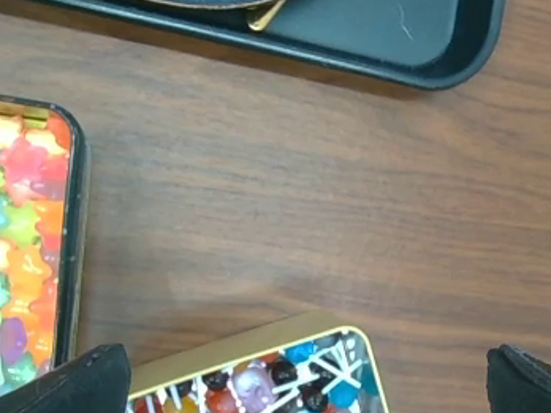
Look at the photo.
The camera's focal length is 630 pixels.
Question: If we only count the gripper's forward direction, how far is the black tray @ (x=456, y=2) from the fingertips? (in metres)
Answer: around 0.239 metres

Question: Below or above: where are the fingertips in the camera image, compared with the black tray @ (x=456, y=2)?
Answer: below

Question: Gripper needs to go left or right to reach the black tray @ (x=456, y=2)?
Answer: right

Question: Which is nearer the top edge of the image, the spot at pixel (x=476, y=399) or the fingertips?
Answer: the fingertips

